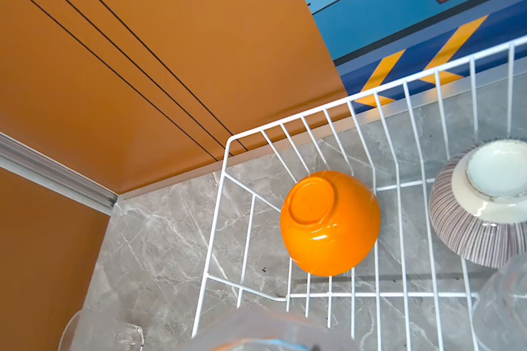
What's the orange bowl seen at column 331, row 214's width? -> Around 4.0 inches, I'd say.
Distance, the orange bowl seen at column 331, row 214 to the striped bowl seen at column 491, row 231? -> Straight line: 5.1 inches.
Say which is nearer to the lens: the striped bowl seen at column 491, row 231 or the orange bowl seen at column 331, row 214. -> That's the striped bowl.
